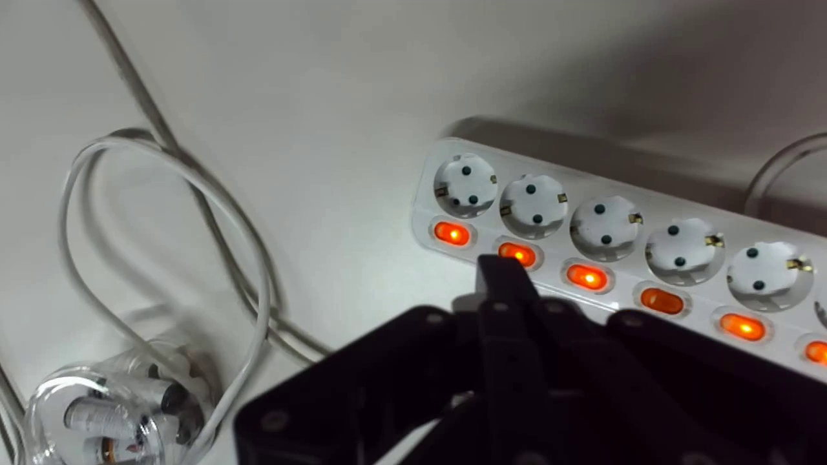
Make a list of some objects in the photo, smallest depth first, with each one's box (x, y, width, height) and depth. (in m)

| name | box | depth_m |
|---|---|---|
| white power strip | [412, 138, 415, 244] | 0.267 |
| white cable | [744, 133, 83, 85] | 0.281 |
| battery | [63, 397, 77, 43] | 0.351 |
| clear plastic jar | [24, 338, 190, 127] | 0.352 |
| battery | [98, 374, 91, 39] | 0.365 |
| white cable | [78, 0, 253, 364] | 0.382 |
| white cable | [0, 366, 25, 99] | 0.463 |

